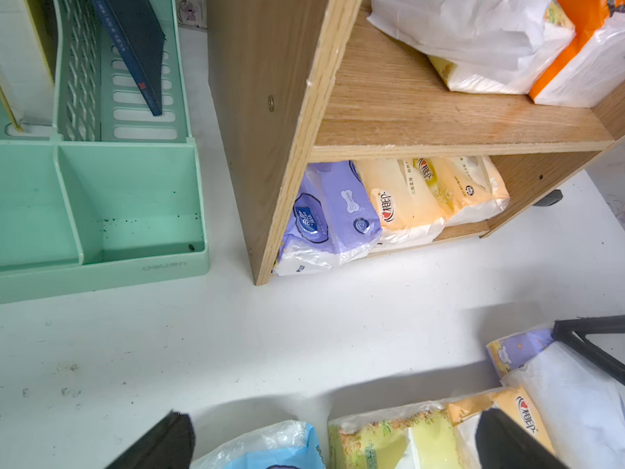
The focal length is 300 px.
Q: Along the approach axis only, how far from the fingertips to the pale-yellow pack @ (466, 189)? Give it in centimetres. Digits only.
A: 26.9
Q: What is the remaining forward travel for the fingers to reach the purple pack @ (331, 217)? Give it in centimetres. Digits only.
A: 18.1
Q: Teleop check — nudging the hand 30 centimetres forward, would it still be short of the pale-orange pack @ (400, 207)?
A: no
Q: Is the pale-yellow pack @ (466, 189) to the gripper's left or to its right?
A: right
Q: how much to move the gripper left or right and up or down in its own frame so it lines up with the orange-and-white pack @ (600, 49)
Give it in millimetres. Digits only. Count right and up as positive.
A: 193, 114
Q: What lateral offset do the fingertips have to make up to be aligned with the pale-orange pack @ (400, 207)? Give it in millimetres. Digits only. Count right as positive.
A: 62
